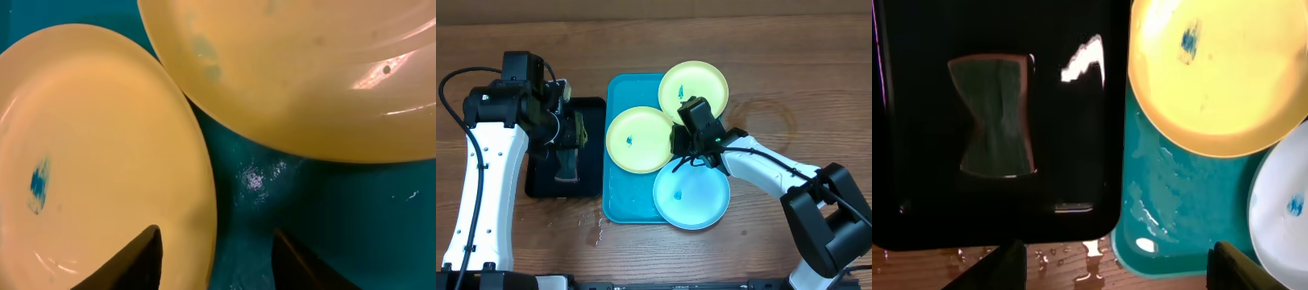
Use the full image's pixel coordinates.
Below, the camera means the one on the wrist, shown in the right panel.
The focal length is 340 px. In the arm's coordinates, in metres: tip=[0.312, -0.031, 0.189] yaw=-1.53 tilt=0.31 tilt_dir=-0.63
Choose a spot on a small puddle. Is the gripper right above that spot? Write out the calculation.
Small puddle: at (1087, 281)
Spot straight below the gripper: (1073, 127)
Gap right in the image ≈ 0.011 m
Gap up in the image ≈ -0.154 m
Image right, in the arm's axes = (cos(yaw), sin(yaw)) = (cos(-1.53), sin(-1.53)) = (0.041, -0.999)
Image up, in the arm's axes = (-sin(yaw), cos(yaw)) = (0.999, 0.041)
Move = gap right · image right + gap up · image up = 0.011 · (0.041, -0.999) + (-0.154) · (0.999, 0.041) = (-0.153, -0.017) m
Goal = tip + move = (0.312, -0.031) + (-0.153, -0.017) = (0.159, -0.048) m
Distance to move = √((-0.153)² + (-0.017)²) = 0.154 m
Lined up (within 0.02 m)? 0.154 ≥ 0.02, so no
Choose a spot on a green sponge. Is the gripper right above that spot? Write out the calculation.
Green sponge: at (994, 114)
Spot straight below the gripper: (1073, 127)
Gap right in the image ≈ -0.059 m
Gap up in the image ≈ 0.014 m
Image right, in the arm's axes = (cos(yaw), sin(yaw)) = (cos(-1.53), sin(-1.53)) = (0.041, -0.999)
Image up, in the arm's axes = (-sin(yaw), cos(yaw)) = (0.999, 0.041)
Move = gap right · image right + gap up · image up = -0.059 · (0.041, -0.999) + 0.014 · (0.999, 0.041) = (0.012, 0.060) m
Goal = tip + move = (0.312, -0.031) + (0.012, 0.060) = (0.324, 0.029) m
Distance to move = √(0.012² + 0.060²) = 0.061 m
Lined up (within 0.02 m)? 0.061 ≥ 0.02, so no
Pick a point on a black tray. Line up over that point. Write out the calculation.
Black tray: at (912, 198)
Spot straight below the gripper: (1073, 127)
Gap right in the image ≈ -0.131 m
Gap up in the image ≈ -0.057 m
Image right, in the arm's axes = (cos(yaw), sin(yaw)) = (cos(-1.53), sin(-1.53)) = (0.041, -0.999)
Image up, in the arm's axes = (-sin(yaw), cos(yaw)) = (0.999, 0.041)
Move = gap right · image right + gap up · image up = -0.131 · (0.041, -0.999) + (-0.057) · (0.999, 0.041) = (-0.062, 0.129) m
Goal = tip + move = (0.312, -0.031) + (-0.062, 0.129) = (0.250, 0.098) m
Distance to move = √((-0.062)² + 0.129²) = 0.143 m
Lined up before moving (within 0.02 m)? 0.143 ≥ 0.02, so no
